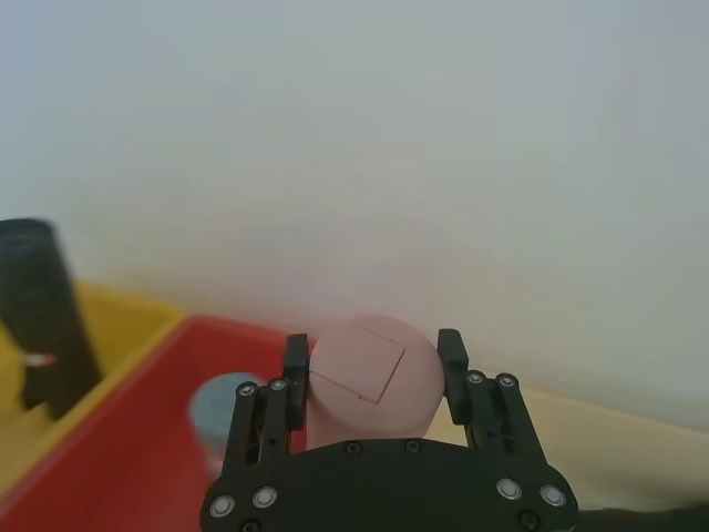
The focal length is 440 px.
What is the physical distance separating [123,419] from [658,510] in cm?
37.0

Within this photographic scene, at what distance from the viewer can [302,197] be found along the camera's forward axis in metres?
0.318

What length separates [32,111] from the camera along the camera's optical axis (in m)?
0.357

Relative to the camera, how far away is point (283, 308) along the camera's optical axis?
385 millimetres

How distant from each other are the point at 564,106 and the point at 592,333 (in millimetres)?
154

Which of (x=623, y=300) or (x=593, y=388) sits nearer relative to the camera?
(x=623, y=300)

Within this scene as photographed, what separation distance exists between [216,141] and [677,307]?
1.073 feet

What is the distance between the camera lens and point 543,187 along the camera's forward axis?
256 mm

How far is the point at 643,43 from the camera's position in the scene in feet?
0.672

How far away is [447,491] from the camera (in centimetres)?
10.0

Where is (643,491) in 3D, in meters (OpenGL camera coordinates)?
(0.194, -0.153, -0.292)

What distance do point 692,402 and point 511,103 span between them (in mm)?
242

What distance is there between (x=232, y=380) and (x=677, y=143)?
0.293 m

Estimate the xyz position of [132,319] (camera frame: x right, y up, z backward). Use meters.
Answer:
(-0.196, -0.047, -0.378)

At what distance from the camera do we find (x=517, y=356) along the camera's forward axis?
1.067ft

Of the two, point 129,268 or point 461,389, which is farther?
point 129,268

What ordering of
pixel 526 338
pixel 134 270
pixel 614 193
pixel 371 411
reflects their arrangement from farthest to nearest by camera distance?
pixel 134 270
pixel 526 338
pixel 614 193
pixel 371 411

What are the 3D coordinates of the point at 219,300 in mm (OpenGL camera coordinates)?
(-128, -33, -408)

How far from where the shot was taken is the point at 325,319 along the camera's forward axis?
14.74 inches

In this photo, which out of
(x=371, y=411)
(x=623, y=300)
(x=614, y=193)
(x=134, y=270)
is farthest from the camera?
(x=134, y=270)

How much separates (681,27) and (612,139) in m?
0.054

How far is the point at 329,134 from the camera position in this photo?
0.936ft
